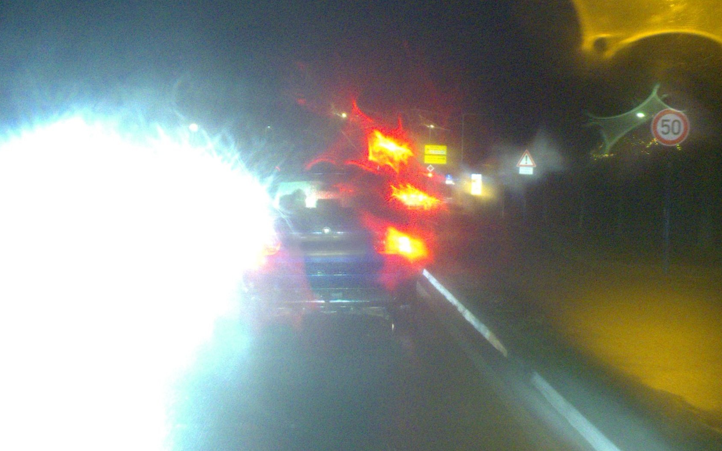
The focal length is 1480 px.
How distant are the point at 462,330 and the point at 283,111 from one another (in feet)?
8.59

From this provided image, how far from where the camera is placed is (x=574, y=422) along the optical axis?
31.6 ft

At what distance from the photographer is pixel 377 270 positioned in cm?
1377

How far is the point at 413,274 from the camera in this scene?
13811mm

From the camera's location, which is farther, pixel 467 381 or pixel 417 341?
pixel 417 341

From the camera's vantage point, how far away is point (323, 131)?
13685 millimetres

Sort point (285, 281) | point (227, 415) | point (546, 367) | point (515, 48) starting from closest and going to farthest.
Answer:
point (227, 415) → point (546, 367) → point (285, 281) → point (515, 48)

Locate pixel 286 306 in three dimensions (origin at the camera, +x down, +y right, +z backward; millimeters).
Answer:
(749, -694, -13743)

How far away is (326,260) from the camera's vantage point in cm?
1376

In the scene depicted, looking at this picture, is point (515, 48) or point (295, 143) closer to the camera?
point (295, 143)

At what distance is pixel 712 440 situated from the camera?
8156mm

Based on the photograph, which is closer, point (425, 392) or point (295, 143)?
point (425, 392)

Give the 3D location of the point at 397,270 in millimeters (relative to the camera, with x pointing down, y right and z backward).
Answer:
(415, 339, -13767)

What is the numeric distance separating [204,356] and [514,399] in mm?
3750

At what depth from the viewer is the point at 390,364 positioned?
13.5 meters

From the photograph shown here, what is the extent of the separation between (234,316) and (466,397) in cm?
369

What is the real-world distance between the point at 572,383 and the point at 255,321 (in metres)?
4.09

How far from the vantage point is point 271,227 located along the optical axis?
45.3ft

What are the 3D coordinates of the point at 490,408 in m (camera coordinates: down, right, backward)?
(1.26, 0.90, -10.22)

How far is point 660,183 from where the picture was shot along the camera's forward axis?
2375 centimetres

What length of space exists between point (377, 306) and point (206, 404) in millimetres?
3522

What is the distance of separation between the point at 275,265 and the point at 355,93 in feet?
5.78

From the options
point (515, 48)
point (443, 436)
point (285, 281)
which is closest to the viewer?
point (443, 436)
